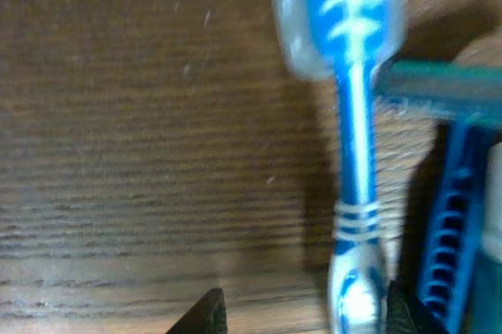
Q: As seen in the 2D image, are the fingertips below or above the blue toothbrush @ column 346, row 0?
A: below
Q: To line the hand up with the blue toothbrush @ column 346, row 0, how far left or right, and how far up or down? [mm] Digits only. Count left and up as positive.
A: -10, 70
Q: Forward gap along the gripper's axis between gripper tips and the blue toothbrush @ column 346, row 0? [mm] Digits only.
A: 5
